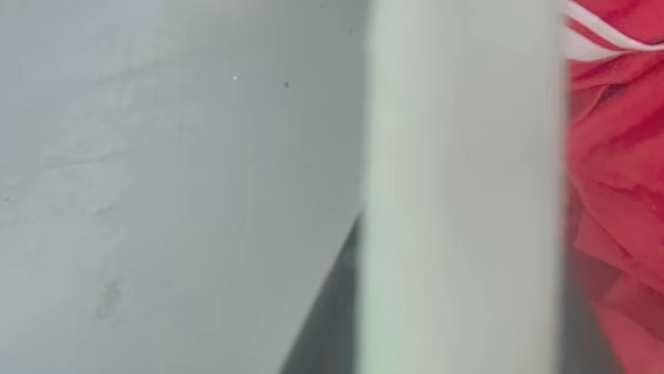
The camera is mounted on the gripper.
> How far away does the spot at pixel (640, 94) sit from the point where this was shot? Reply in plain English.
20.8 cm from the camera.
> How far is the spot at pixel (644, 99) to the spot at pixel (640, 94)? Reply in plain English.
0.3 cm or so.
> Please determine how far apart the spot at pixel (612, 169) and the spot at pixel (617, 150) are. Reply in plain English.
~0.8 cm
> How far apart are the spot at pixel (657, 242) and the spot at pixel (634, 300) in real space, point to point? Reply in plain English.
About 2.6 cm, straight-line.
> depth from camera for the spot at pixel (634, 300)
Reply in plain English.
It's about 21.9 cm away.
